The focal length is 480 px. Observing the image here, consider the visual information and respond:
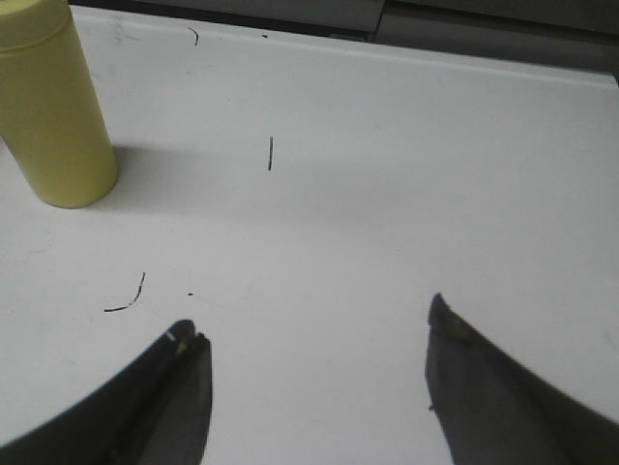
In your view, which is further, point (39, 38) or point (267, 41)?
point (267, 41)

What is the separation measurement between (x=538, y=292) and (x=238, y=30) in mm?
380

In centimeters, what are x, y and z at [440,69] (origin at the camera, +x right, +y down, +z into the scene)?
(14.5, -16.4, 51.8)

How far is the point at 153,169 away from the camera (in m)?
0.39

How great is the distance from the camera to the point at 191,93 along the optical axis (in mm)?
445

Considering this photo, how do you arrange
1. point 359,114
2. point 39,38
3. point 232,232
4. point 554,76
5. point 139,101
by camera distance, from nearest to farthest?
point 39,38
point 232,232
point 139,101
point 359,114
point 554,76

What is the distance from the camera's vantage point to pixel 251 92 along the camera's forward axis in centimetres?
45.9

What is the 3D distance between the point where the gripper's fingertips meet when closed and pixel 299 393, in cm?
21.6

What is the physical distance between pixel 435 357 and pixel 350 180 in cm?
31.9

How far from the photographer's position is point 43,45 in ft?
0.82

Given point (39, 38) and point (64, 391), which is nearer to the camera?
point (39, 38)

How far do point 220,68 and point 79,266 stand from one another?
9.26 inches

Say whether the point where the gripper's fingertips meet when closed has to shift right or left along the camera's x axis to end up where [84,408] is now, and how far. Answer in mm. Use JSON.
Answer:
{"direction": "left", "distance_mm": 38}

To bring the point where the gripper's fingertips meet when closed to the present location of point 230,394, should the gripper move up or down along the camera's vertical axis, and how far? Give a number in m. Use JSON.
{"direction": "down", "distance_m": 0.080}

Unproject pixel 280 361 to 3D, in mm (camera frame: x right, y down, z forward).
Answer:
(-18, 96, 326)

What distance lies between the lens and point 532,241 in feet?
1.35

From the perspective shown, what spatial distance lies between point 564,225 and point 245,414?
0.32m

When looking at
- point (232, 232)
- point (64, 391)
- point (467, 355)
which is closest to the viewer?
point (467, 355)

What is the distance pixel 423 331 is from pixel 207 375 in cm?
26.7

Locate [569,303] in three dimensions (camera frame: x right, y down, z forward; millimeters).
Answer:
(209, 66, 383)

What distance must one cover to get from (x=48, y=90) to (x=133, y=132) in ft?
0.46

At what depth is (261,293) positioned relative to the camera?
351 millimetres

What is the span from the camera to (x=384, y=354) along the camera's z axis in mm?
339

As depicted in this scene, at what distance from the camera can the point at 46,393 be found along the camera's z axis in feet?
0.97

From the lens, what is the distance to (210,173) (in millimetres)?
400

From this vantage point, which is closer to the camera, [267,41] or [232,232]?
[232,232]

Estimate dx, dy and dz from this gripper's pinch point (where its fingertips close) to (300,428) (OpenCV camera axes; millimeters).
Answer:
(-7, 100, 188)
